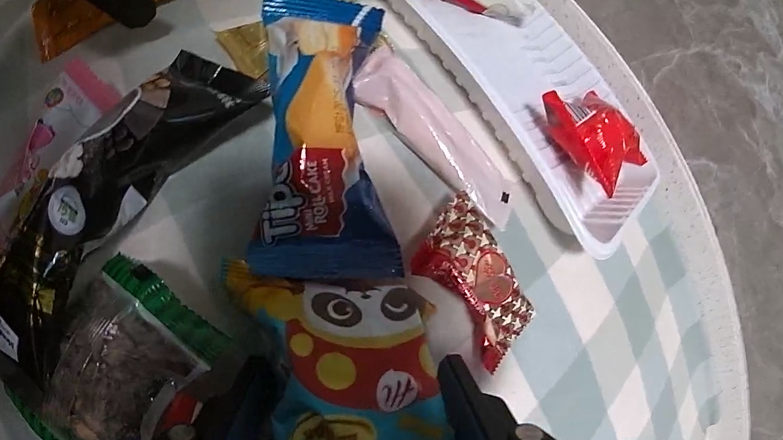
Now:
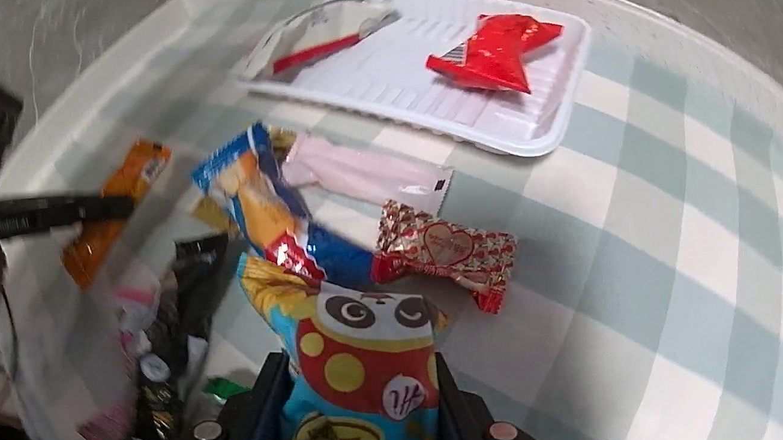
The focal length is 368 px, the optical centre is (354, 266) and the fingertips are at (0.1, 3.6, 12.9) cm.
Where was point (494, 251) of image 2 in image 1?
[515, 312]
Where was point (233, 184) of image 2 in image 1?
[315, 44]
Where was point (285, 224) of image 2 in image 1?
[345, 141]
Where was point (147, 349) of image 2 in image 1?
[71, 173]
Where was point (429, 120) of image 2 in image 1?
[527, 141]
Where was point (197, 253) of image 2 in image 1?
[209, 84]
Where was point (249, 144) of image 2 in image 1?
[354, 19]
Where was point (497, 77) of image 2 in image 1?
[597, 162]
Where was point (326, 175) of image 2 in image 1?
[409, 112]
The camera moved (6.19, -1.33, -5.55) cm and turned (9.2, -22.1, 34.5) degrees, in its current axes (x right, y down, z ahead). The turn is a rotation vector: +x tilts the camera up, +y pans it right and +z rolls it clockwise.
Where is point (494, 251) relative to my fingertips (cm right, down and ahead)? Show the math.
Match in image 1: (515, 312)
Lens distortion: small
Corrected for the turn = (515, 312) rotated by (-9.2, 22.1, -34.5) degrees = (743, 209)
Shift in x = 743 − 494 = 249 px
Pixels from centre = 743 − 354 = 389 px
Depth = (focal length × move right − pixels from centre × move ahead) / shift = (368 × 6.19 − 389 × (-5.55)) / 249 = (2277.92 − (-2158.95)) / 249 = 4436.87 / 249 = 17.8 cm
Right of the camera ≈ 7.1 cm
Down from the camera ≈ -0.8 cm
From the fingertips = (right, down, depth) − fingertips = (7.1, -0.8, 17.8) − (0.1, 3.6, 12.9) = (7.0, -4.4, 4.9) cm
Would the fingertips close on that exact spot? no
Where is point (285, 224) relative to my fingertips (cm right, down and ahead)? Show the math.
Match in image 1: (345, 141)
Lens distortion: small
Corrected for the turn = (345, 141) rotated by (-9.2, 22.1, -34.5) degrees = (428, 183)
Shift in x = 428 − 285 = 143 px
Pixels from centre = 428 − 354 = 74 px
Depth = (focal length × move right − pixels from centre × move ahead) / shift = (368 × 6.19 − 74 × (-5.55)) / 143 = (2277.92 − (-410.7)) / 143 = 2688.62 / 143 = 18.8 cm
Right of the camera = (x − centre x) × depth / focal length = (285 − 354) × 18.8 / 368 = -3.5 cm
Down from the camera = (y − centre y) × depth / focal length = (224 − 266) × 18.8 / 368 = -2.1 cm
From the fingertips = (right, down, depth) − fingertips = (-3.5, -2.1, 18.8) − (0.1, 3.6, 12.9) = (-3.6, -5.7, 5.9) cm
Would the fingertips close on that exact spot? no
